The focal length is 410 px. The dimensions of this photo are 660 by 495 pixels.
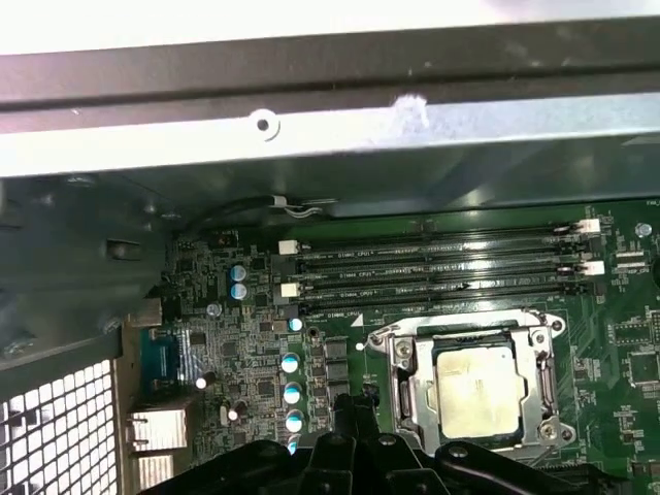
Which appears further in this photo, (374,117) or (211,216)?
(211,216)

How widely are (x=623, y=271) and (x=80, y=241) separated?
0.249 metres

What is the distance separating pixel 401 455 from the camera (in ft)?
0.330

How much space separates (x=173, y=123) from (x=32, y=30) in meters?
0.026

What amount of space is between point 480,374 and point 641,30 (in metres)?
0.172

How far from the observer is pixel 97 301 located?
5.03 inches

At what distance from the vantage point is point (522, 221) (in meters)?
0.214

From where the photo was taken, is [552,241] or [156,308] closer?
[156,308]

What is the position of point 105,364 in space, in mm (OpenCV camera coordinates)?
(-93, 46, 168)

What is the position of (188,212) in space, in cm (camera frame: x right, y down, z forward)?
(-5.6, -1.6, 16.2)

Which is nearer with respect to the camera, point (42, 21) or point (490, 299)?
point (42, 21)

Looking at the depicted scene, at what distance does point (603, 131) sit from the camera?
0.064 m

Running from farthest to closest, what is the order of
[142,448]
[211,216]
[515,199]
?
[515,199] > [142,448] > [211,216]

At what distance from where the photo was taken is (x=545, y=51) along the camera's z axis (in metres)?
0.063

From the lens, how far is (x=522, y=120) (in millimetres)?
63

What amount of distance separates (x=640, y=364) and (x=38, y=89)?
0.892 feet

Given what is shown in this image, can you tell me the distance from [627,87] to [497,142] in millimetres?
22

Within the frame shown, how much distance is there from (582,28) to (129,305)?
154mm

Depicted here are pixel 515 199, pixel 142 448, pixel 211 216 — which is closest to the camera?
pixel 211 216

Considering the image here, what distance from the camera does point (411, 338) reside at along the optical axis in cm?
20.8

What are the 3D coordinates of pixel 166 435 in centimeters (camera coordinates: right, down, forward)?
(-7.1, 8.0, 17.9)

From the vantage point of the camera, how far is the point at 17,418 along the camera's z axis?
11.8cm

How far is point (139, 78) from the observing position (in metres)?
0.062
